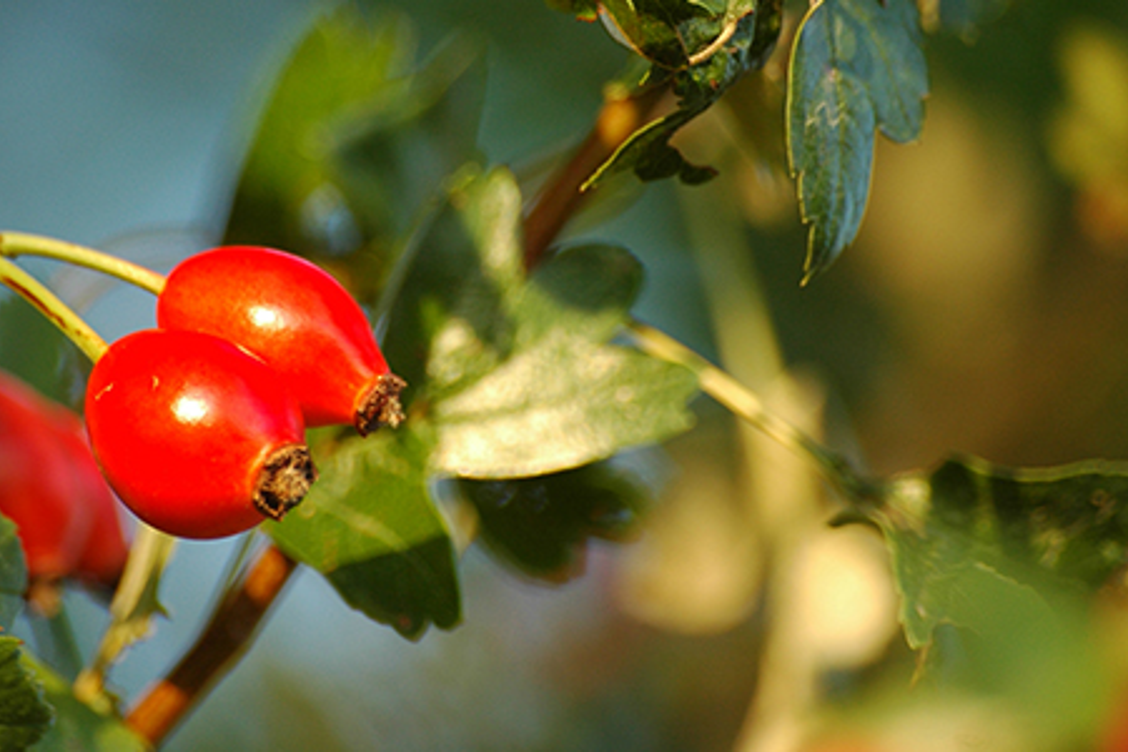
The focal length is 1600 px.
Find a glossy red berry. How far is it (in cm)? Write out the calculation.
Location: (289, 329)
Edge pixels: (184, 261), (402, 414)
Apparent size = sqrt((402 - 184)**2 + (414 - 261)**2) = 266 px
True size ~ 1.8 cm
Depth = focal length * true size / apparent size = 1600 * 1.8 / 266 = 10.8 cm
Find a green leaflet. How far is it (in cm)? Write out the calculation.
Location: (525, 347)
Edge pixels: (419, 239), (625, 447)
Apparent size = sqrt((625 - 419)**2 + (447 - 239)**2) = 293 px
True size ~ 2.4 cm
Depth = focal length * true size / apparent size = 1600 * 2.4 / 293 = 13.1 cm
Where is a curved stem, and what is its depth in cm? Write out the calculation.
Location: (755, 412)
Edge pixels: (632, 322), (873, 497)
Apparent size = sqrt((873 - 632)**2 + (497 - 322)**2) = 298 px
True size ~ 2.6 cm
Depth = focal length * true size / apparent size = 1600 * 2.6 / 298 = 14.0 cm
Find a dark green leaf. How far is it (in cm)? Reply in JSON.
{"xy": [1013, 532], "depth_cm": 13.1}
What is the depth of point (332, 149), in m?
0.176
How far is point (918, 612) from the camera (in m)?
0.120
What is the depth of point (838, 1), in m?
0.110
